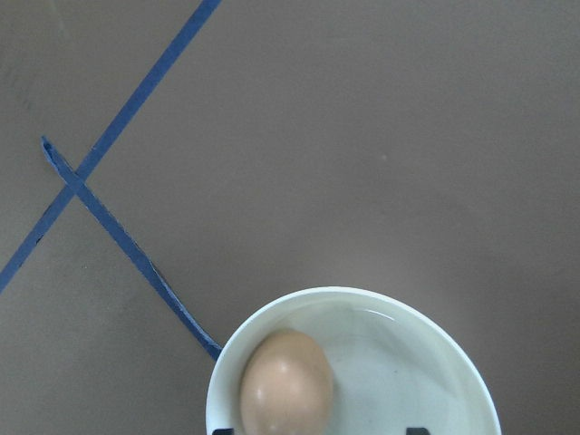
Need depth of the egg near <285, 385> from the camera. Use mm. A rough figure will do.
187 millimeters
Need depth of the bowl near <426, 335> from the camera. Use mm. A rough figure will do.
203 millimeters
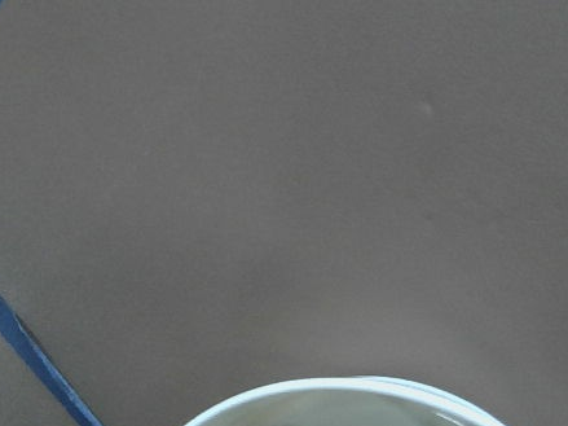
Need depth of point <22, 245> from the camera. Use mm. A rough figure will do.
203 millimeters
Need depth of point <445, 389> from the camera. Use mm. A rough figure will do.
160 millimeters
